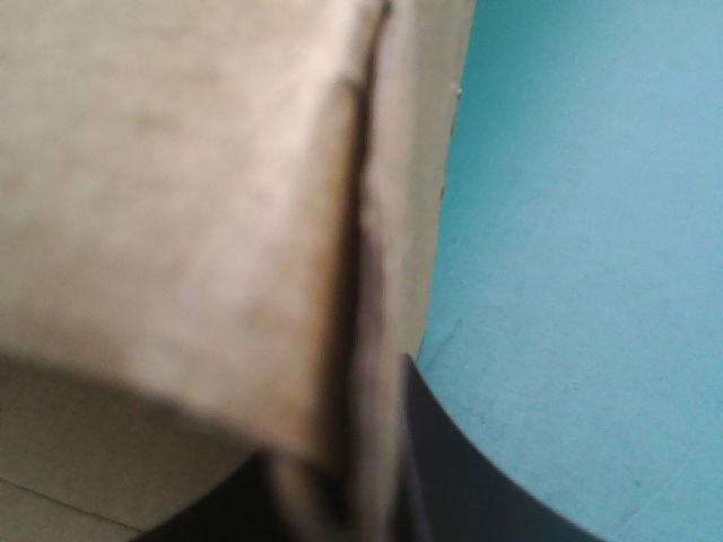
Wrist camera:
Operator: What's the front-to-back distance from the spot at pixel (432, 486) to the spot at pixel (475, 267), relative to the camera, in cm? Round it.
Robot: 17 cm.
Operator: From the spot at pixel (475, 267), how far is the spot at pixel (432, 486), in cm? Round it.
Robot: They're about 17 cm apart.
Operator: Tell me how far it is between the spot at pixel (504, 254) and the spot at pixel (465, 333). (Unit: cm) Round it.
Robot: Roughly 4 cm in a straight line.
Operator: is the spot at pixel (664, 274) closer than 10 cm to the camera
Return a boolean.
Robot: False
